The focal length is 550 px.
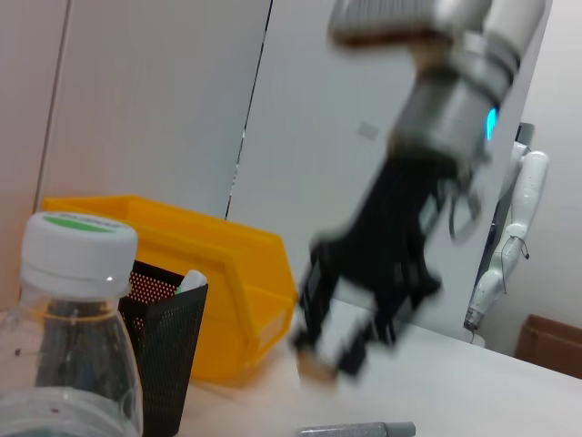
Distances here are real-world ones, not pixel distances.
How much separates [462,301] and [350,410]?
1.244ft

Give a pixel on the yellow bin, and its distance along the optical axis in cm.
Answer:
(227, 282), 44.8 cm

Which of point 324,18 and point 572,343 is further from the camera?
point 572,343

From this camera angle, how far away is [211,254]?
44.8 centimetres

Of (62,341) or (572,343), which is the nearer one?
(62,341)

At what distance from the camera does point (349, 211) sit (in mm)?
854

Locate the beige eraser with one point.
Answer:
(315, 368)

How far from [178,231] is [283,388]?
200 millimetres

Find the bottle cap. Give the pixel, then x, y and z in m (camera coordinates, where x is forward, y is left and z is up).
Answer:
(76, 242), at (0.155, 0.058, -0.006)

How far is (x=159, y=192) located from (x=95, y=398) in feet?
1.92

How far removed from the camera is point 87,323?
6.45 inches

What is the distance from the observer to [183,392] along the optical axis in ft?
1.25

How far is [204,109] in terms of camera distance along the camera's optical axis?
2.561ft

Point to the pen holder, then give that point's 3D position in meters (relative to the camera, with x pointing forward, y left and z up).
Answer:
(164,338), at (0.339, 0.074, -0.072)

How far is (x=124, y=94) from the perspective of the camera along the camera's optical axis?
617mm

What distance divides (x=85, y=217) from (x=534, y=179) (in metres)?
2.15

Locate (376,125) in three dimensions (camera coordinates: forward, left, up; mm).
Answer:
(832, -138, 144)

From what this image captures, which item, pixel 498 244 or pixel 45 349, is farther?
pixel 498 244

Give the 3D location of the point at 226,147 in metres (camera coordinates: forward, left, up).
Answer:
(0.870, 0.091, 0.115)

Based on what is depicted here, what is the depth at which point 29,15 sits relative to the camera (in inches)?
18.90

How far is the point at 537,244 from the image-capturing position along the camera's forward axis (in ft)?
8.24
